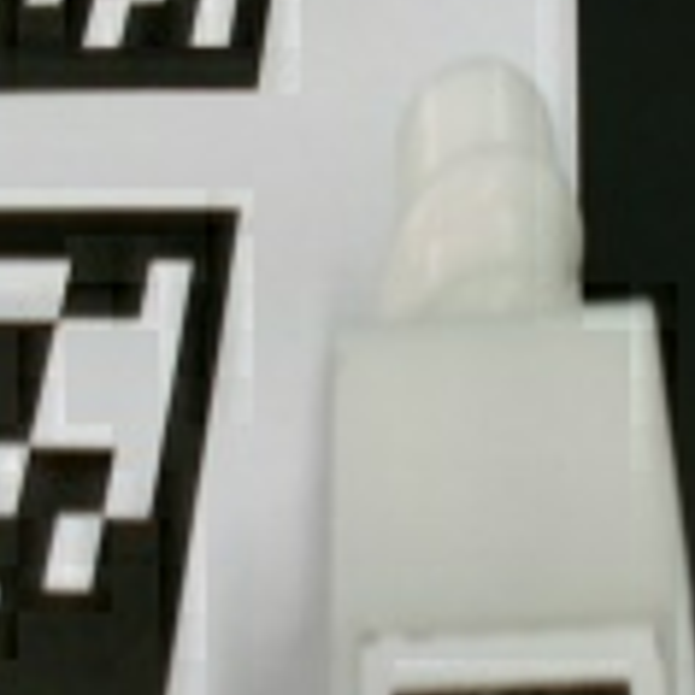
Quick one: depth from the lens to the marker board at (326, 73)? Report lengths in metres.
0.148 m
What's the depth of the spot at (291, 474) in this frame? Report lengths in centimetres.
12.2 cm
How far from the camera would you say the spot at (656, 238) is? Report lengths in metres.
0.127 m
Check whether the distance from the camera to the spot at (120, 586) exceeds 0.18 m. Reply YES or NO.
NO
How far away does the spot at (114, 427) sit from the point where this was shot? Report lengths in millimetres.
129 mm
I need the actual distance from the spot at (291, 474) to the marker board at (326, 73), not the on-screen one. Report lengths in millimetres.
43 mm
